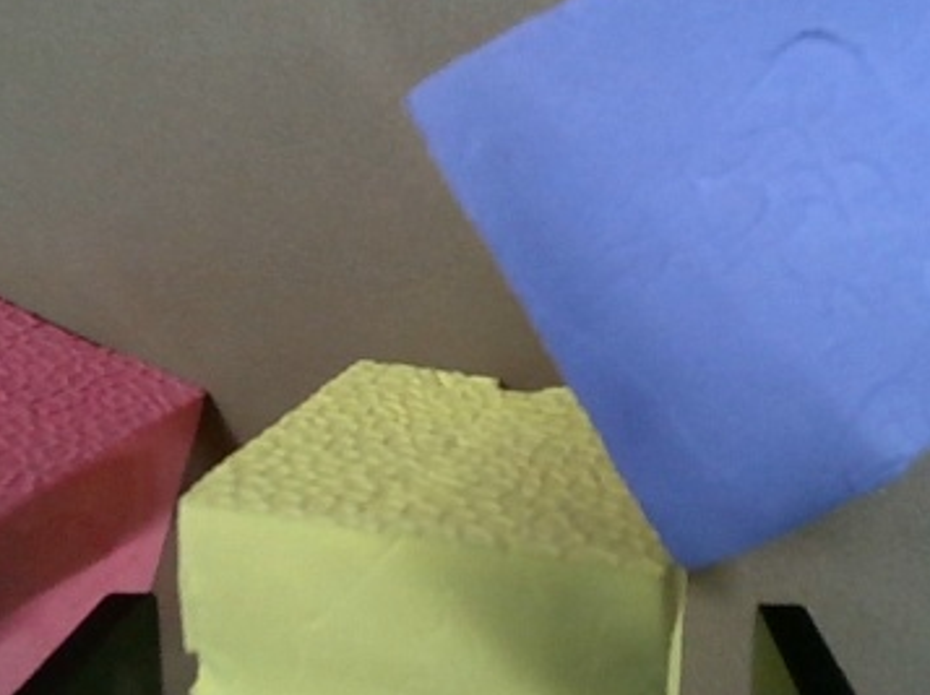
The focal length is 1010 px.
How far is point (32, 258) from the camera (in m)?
0.186
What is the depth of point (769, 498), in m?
0.105
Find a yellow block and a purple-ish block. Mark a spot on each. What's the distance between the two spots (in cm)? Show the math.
Yellow block: pixel (436, 594), depth: about 11.5 cm
Purple-ish block: pixel (816, 191), depth: about 9.8 cm
Offset in the image plane: about 5.9 cm
Depth offset = 11.5 - 9.8 = 1.7 cm
Straight-line distance = sqrt(offset in the image plane^2 + depth offset^2) = sqrt(5.9^2 + 1.7^2) = 6.1 cm
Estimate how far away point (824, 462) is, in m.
0.103
